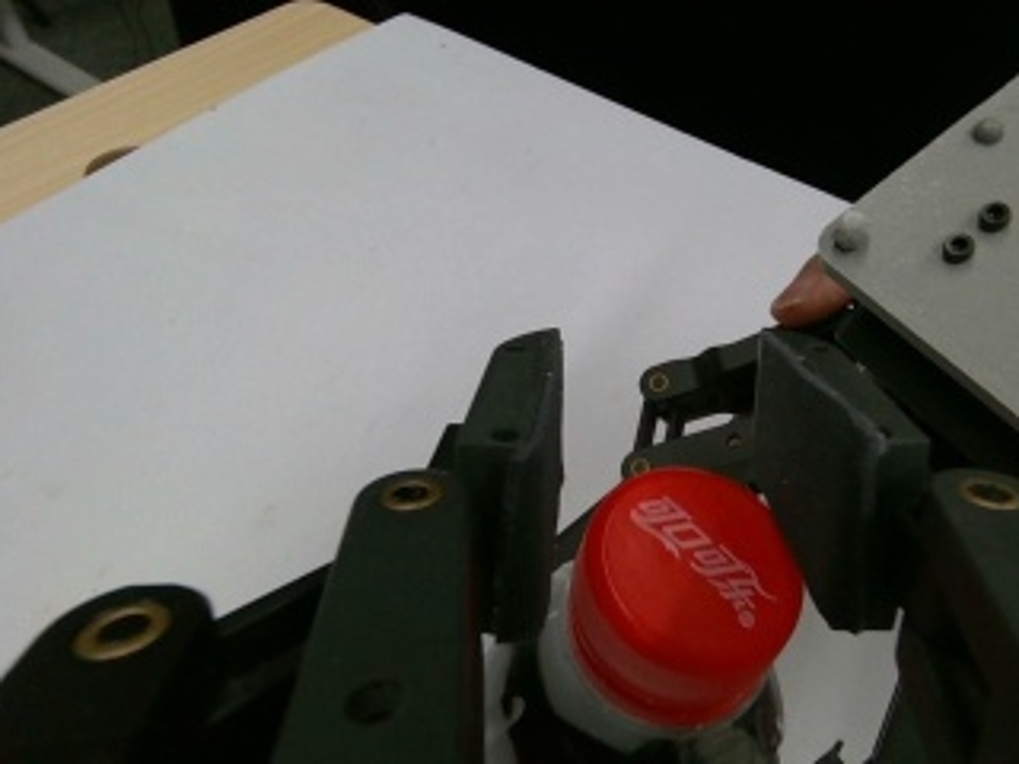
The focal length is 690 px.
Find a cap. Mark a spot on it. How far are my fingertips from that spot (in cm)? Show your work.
Where the fingertips would meet: pixel (673, 394), depth ≈ 11.2 cm
Cap: pixel (686, 587), depth ≈ 9.9 cm
Forward = object depth - fingertip depth = 9.9 - 11.2 = -1.3 cm
Right of the fingertips ≈ 0.1 cm
Down from the fingertips ≈ 2.8 cm
Total distance = sqrt(forward^2 + right^2 + down^2) = sqrt((-1.3)^2 + 0.1^2 + 2.8^2) = 3.1 cm
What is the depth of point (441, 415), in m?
0.320
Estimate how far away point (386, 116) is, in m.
0.440
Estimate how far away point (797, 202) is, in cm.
48.0
